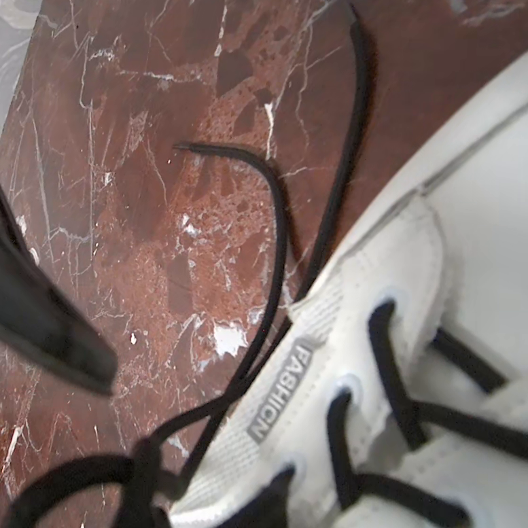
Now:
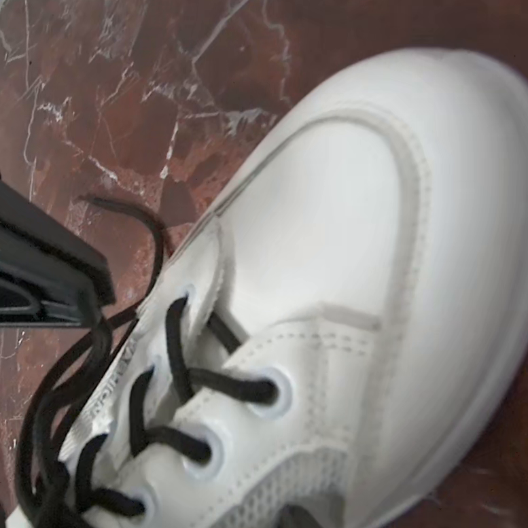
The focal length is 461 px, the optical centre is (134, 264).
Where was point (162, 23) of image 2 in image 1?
out of view
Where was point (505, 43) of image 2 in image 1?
out of view
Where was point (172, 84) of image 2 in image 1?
out of view
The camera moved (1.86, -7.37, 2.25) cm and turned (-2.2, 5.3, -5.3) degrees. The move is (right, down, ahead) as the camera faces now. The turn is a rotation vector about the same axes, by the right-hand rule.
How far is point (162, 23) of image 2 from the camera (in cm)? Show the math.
Same point in image 1: out of view, so can't triangulate
Depth ≈ 26.5 cm
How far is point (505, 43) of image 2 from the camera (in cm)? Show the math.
Same point in image 1: out of view, so can't triangulate
Depth ≈ 12.6 cm
